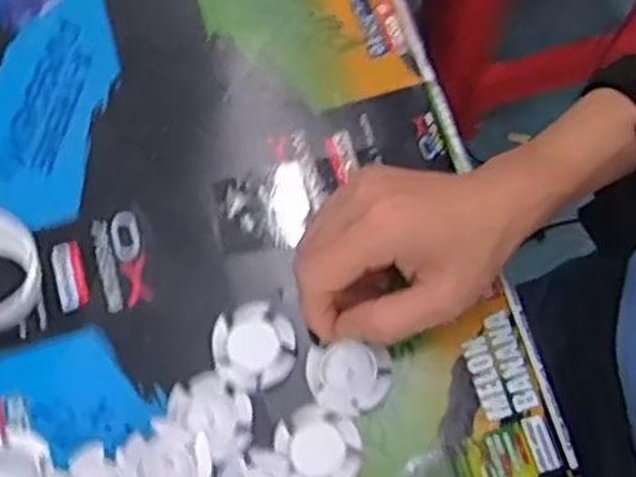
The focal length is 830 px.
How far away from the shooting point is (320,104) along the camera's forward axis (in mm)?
459

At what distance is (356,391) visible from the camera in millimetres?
403

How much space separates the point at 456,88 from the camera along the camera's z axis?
1072 mm

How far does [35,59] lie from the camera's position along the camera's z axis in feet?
1.560

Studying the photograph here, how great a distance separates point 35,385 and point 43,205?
0.095m

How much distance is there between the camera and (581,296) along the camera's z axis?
58.2 cm

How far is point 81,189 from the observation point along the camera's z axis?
17.66 inches

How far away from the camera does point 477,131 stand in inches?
47.00

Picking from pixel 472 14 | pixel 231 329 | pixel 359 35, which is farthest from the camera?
pixel 472 14

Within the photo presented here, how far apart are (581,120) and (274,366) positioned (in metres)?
0.195

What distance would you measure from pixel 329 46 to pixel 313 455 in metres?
0.224

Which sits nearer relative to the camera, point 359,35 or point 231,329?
point 231,329

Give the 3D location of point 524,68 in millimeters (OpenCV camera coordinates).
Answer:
(272, -225, 1079)

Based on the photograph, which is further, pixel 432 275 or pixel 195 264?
pixel 195 264

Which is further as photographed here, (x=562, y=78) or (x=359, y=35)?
(x=562, y=78)

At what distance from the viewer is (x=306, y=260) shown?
15.33 inches

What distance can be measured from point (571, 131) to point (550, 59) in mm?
737

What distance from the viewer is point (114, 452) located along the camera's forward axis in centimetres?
40.2

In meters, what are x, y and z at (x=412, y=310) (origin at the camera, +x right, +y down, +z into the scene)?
(0.044, 0.033, 0.380)

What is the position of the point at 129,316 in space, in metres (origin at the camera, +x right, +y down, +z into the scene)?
(-0.096, 0.040, 0.427)

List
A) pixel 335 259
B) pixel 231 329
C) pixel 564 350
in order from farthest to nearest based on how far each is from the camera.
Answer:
pixel 564 350, pixel 231 329, pixel 335 259

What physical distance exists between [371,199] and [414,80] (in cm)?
11.0

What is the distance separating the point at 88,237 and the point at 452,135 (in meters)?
0.203
